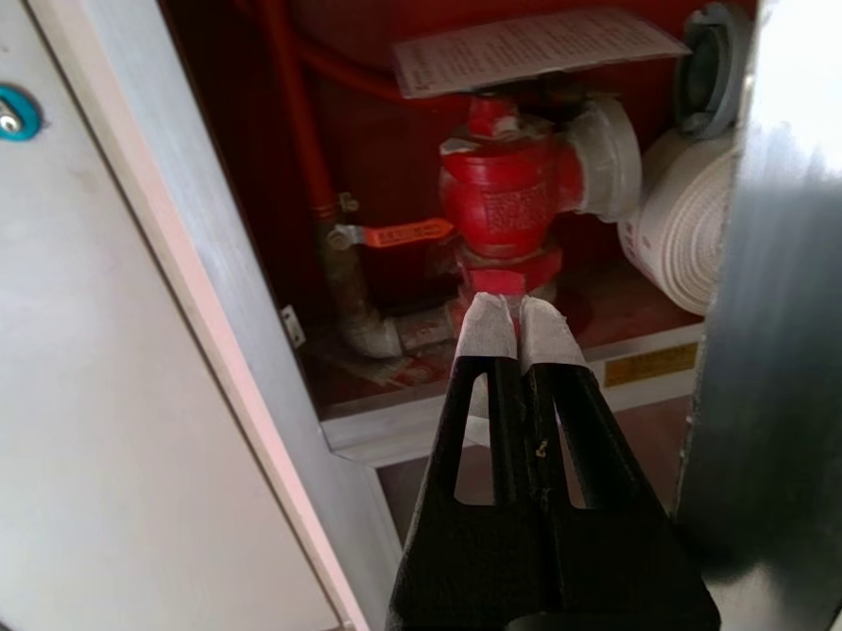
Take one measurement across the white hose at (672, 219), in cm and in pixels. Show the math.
Actual size ≈ 13.9 cm
Opposite edges: (662, 289), (686, 137)
Apparent size = √((686 - 662)² + (289 - 137)²) = 154 px
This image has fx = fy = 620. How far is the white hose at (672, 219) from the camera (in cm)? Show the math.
Distance from the camera = focal length · actual size / apparent size = 620 · 13.9 / 154 = 56.0 cm
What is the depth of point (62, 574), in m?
0.945
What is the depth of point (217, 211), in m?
0.411
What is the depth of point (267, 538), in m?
0.985
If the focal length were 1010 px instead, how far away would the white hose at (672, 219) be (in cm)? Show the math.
Distance from the camera = focal length · actual size / apparent size = 1010 · 13.9 / 154 = 91.2 cm
